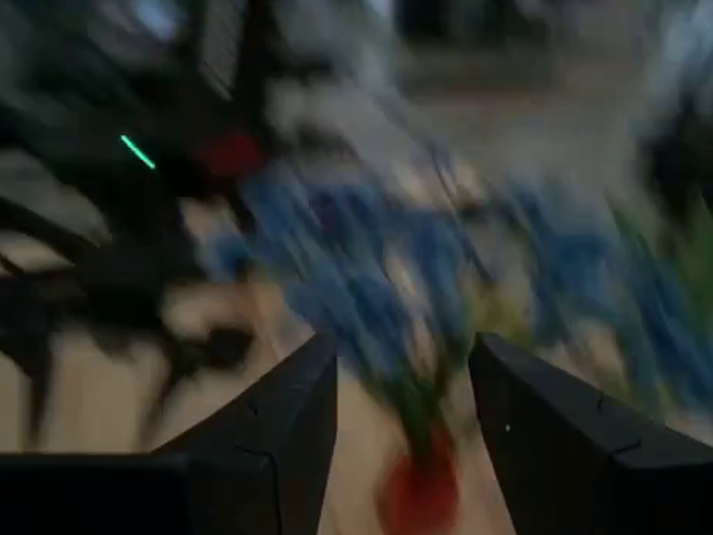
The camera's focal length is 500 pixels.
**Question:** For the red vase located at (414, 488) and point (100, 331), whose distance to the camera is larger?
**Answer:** The red vase located at (414, 488) is the farther one.

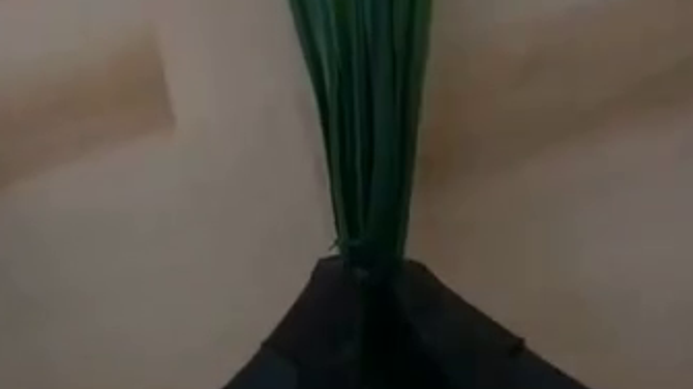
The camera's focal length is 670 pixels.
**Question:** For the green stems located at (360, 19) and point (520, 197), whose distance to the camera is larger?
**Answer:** Point (520, 197) is the farther one.

